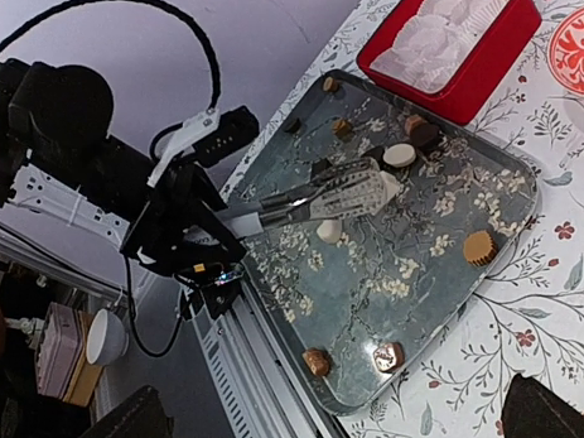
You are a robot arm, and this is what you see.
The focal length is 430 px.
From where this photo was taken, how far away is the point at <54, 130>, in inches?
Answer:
about 9.7 in
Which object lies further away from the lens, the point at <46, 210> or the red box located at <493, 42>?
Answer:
the point at <46, 210>
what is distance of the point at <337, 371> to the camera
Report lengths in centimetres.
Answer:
about 42.7 cm
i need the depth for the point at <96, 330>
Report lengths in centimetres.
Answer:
about 82.9 cm
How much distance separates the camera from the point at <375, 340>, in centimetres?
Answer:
about 40.9 cm
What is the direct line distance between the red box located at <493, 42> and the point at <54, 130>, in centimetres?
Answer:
about 41.2 cm
